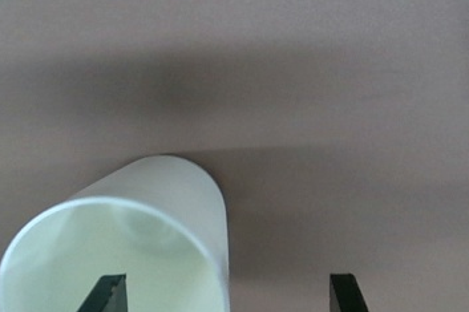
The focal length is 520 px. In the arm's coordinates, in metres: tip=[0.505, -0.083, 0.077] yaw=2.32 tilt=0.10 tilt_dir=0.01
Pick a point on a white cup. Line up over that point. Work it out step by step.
White cup: at (180, 267)
Going straight down, the gripper lands at: (227, 281)
Error right in the image ~ -0.028 m
Error up in the image ~ -0.024 m (as if seen from straight overhead; perspective puts the point's pixel above the landing spot)
Image right, in the arm's axes = (cos(yaw), sin(yaw)) = (cos(2.32), sin(2.32)) = (-0.681, 0.732)
Image up, in the arm's axes = (-sin(yaw), cos(yaw)) = (-0.732, -0.681)
Move = error right * image right + error up * image up = -0.028 * (-0.681, 0.732) + (-0.024) * (-0.732, -0.681) = (0.037, -0.004) m
New position = tip + move = (0.505, -0.083) + (0.037, -0.004) = (0.542, -0.087) m
Length of the move = sqrt(0.037**2 + (-0.004)**2) = 0.037 m
Lined up before the move (within 0.02 m)? 0.037 >= 0.02, so no
